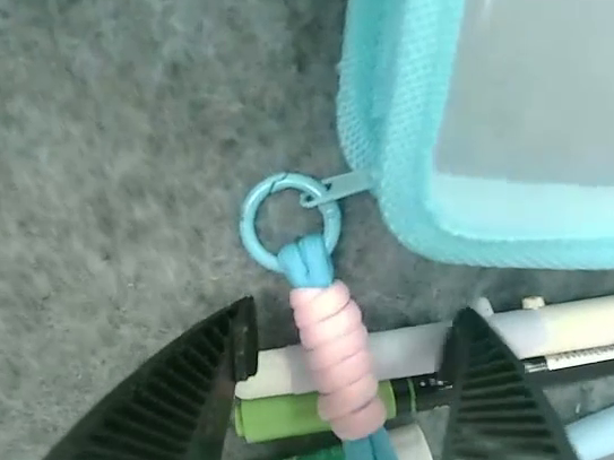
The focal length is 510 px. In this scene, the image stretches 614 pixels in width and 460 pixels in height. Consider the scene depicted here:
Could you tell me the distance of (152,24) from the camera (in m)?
0.103

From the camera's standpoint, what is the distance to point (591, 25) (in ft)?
0.364

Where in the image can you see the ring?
(290, 219)

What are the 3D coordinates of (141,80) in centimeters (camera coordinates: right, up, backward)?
(-3.4, 3.1, -10.6)

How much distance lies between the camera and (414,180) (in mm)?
93

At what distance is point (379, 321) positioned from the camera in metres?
0.130

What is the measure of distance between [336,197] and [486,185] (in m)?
0.035

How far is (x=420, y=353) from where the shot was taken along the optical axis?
0.127 m

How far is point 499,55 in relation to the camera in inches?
4.38

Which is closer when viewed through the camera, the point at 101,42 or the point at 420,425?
the point at 101,42

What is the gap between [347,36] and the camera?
104 millimetres

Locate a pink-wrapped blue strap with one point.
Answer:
(335, 355)

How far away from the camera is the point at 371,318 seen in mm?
130

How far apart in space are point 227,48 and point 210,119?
0.049 feet

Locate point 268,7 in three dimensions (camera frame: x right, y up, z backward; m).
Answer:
(-0.008, 0.045, -0.104)

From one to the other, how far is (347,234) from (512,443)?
0.184ft

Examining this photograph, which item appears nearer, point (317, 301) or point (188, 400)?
point (188, 400)

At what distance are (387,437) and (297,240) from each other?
50 mm
